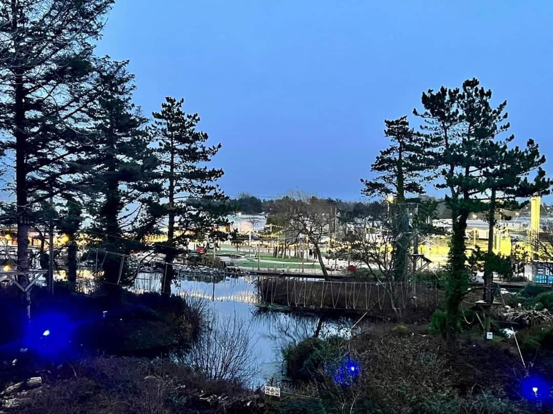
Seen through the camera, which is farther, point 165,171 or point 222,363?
point 165,171

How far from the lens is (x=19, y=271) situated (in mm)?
11000

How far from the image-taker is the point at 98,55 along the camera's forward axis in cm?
1216

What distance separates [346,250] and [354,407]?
15310 millimetres

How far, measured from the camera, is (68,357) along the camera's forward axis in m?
9.41

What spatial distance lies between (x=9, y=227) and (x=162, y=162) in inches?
227

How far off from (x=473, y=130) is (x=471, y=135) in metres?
1.20

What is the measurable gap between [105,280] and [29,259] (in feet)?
8.26

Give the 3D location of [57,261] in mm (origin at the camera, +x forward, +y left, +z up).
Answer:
(17047, 9536, -2376)

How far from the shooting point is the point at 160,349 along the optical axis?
12695 mm

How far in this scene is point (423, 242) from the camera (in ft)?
65.6

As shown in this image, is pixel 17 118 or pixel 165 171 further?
pixel 165 171

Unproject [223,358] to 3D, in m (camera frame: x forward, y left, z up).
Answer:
(8.55, 1.16, -3.32)

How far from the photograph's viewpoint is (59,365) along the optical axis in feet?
28.7

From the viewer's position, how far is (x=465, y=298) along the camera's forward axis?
16.0 metres

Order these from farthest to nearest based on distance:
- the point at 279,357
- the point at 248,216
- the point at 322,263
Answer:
the point at 248,216 > the point at 322,263 > the point at 279,357

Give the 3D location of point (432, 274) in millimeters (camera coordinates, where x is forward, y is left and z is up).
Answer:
(20547, -8187, -3535)

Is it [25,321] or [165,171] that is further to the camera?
[165,171]

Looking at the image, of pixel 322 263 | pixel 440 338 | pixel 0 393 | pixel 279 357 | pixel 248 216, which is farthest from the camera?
pixel 248 216

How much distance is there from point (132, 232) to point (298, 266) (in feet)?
56.0

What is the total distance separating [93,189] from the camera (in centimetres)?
1212

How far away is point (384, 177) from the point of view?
2325 centimetres

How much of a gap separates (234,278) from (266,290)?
11.6 ft
